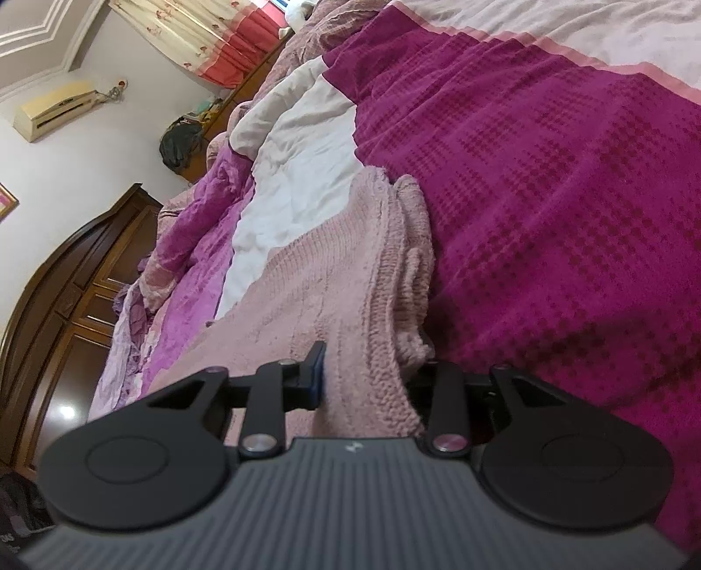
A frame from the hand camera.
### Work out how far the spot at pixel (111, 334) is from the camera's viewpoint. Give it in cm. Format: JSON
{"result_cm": 111.6}

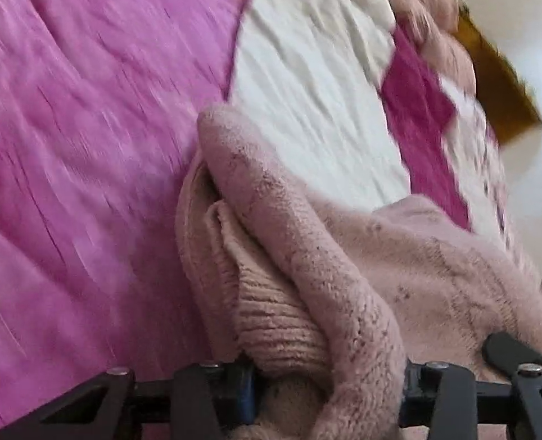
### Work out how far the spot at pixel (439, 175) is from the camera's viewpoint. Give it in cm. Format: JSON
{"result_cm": 61.9}

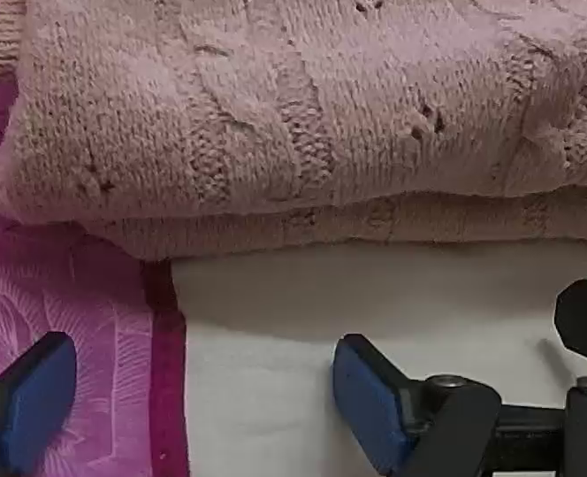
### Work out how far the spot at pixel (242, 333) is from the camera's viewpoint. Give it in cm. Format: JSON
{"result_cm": 15.8}

